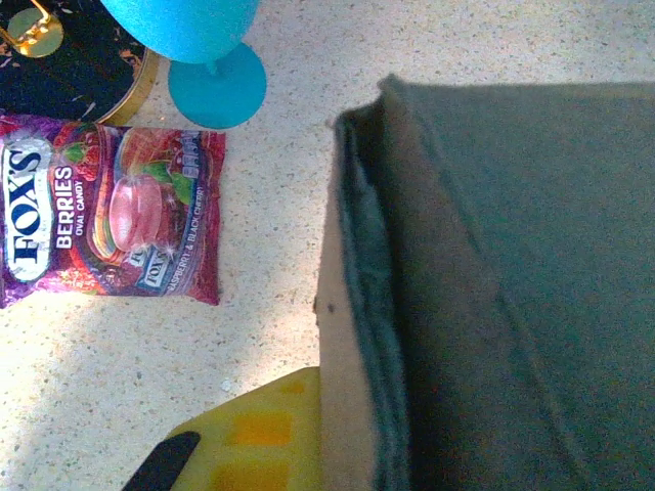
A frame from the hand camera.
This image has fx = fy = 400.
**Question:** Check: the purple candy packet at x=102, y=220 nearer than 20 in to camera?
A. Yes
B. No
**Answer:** A

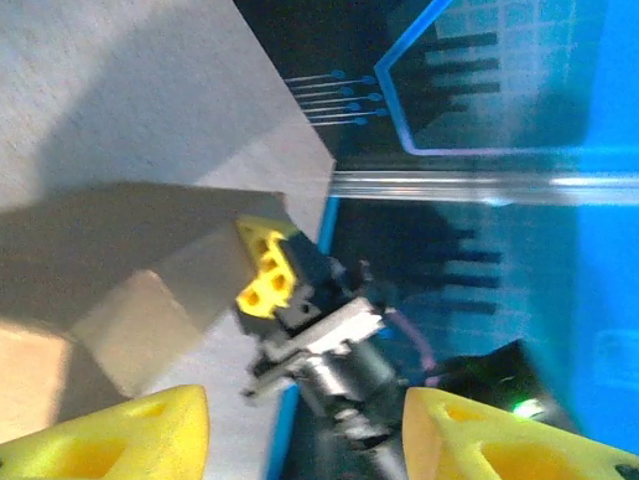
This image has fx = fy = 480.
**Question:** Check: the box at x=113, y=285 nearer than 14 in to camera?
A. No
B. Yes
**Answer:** B

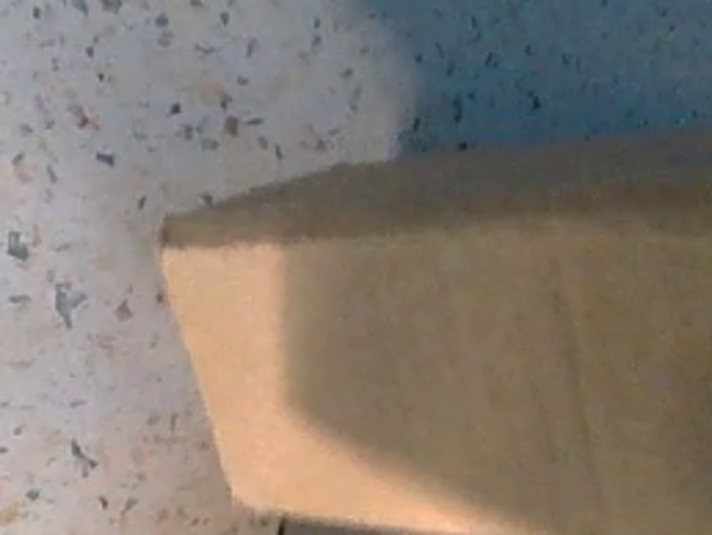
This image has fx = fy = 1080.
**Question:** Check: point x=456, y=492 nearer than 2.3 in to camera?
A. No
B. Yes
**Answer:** A

